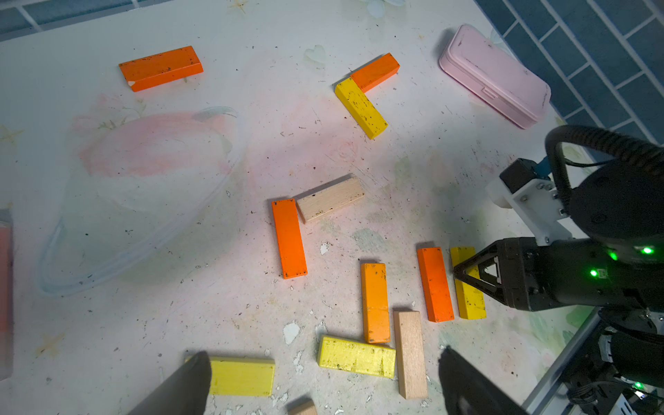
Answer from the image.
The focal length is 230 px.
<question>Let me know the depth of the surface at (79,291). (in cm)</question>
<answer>23.6cm</answer>
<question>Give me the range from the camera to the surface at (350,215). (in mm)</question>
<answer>312mm</answer>
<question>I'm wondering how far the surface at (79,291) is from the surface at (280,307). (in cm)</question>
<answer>20.3cm</answer>
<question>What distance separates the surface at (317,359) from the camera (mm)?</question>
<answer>259mm</answer>
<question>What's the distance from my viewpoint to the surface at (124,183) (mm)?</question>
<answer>266mm</answer>
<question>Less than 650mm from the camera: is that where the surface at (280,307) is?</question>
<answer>Yep</answer>
